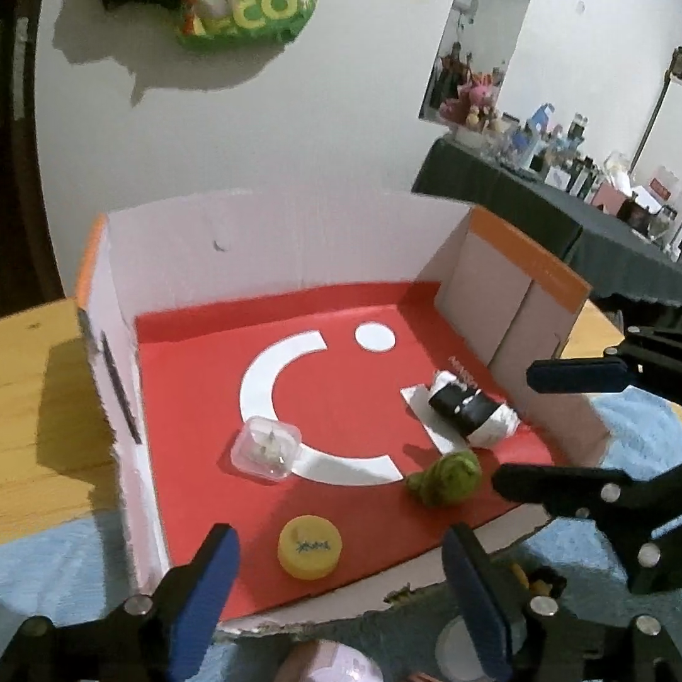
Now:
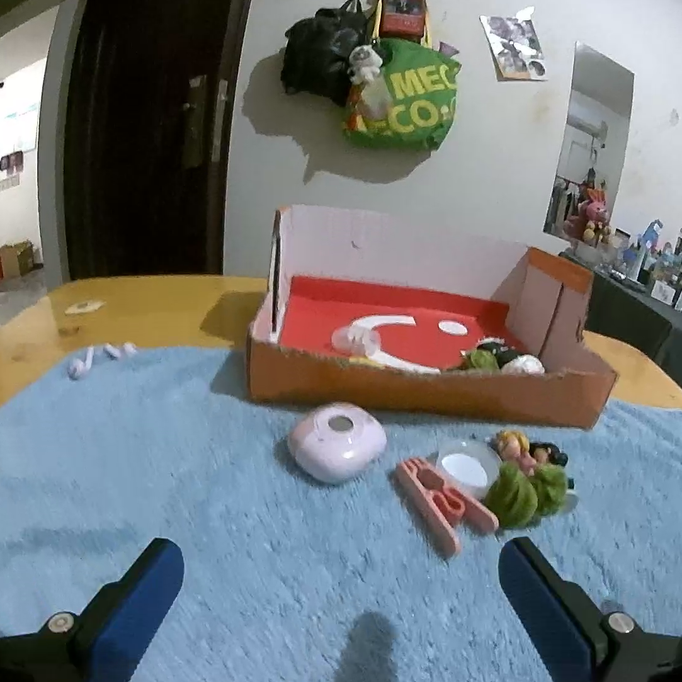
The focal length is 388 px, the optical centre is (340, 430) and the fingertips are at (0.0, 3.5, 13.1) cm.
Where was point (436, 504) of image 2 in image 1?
out of view
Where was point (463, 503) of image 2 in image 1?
out of view
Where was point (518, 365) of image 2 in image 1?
[495, 429]
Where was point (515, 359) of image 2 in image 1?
[488, 421]
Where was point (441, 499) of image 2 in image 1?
out of view
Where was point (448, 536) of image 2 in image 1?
out of view
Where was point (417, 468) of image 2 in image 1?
out of view
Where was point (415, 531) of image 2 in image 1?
out of view
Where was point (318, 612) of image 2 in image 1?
out of view
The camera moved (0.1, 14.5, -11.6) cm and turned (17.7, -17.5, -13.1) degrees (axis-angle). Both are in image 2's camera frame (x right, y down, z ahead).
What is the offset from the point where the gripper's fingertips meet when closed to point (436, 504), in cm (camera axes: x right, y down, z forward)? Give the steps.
Match in image 1: out of view, so can't triangulate
Estimated depth ≈ 19.0 cm
Right of the camera = (x - centre x) * depth / focal length = (436 - 340) * 19.0 / 388 = 4.7 cm
Down from the camera = (y - centre y) * depth / focal length = (504 - 430) * 19.0 / 388 = 3.6 cm
From the fingertips = (right, down, depth) - fingertips = (4.7, 3.6, 19.0) - (0.0, 3.5, 13.1) = (4.7, 0.1, 5.9) cm
Would the fingertips close on that exact spot? no
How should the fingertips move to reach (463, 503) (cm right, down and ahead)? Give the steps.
Match in image 1: out of view, so can't triangulate
Estimated depth ≈ 18.5 cm
Right of the camera ≈ 6.1 cm
Down from the camera ≈ 3.7 cm
From the fingertips = (right, down, depth) - fingertips = (6.1, 3.7, 18.5) - (0.0, 3.5, 13.1) = (6.1, 0.2, 5.4) cm
Would the fingertips close on that exact spot? no
